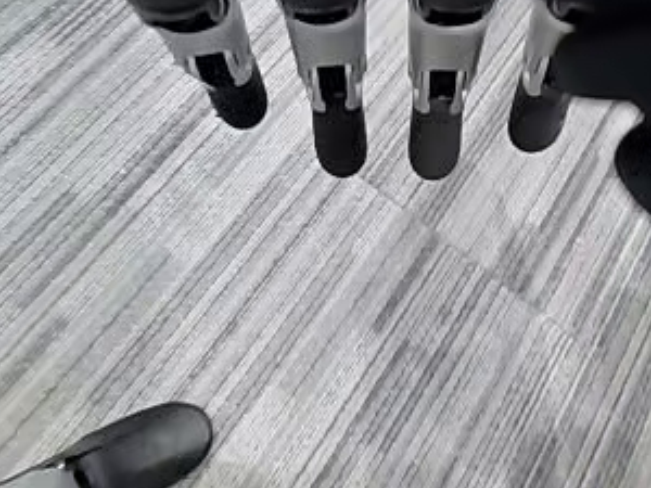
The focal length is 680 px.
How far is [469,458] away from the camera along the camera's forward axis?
0.587 m

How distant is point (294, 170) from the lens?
627mm

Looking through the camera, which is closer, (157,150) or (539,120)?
(539,120)

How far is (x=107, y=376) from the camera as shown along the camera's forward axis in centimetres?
55.6

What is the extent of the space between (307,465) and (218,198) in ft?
0.788

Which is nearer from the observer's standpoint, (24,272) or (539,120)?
(539,120)

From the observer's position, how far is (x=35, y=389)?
548 millimetres

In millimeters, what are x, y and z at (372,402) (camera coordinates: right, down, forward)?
(41, 138, 583)

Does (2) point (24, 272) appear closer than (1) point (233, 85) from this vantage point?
No

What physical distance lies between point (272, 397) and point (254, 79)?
439mm

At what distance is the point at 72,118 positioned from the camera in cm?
60.7

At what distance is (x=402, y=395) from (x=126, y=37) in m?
0.402

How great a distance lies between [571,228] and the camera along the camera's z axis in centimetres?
67.5

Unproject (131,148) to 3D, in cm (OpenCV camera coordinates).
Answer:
(-16.5, -8.2, 60.7)

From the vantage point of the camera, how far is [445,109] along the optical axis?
0.525 ft

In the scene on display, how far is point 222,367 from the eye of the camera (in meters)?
0.570

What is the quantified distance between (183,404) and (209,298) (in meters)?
0.090

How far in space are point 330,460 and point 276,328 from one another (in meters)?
0.119

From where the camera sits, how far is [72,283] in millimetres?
572

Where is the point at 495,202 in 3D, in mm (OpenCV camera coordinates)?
(170, -41, 661)

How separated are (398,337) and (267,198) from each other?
17.1cm
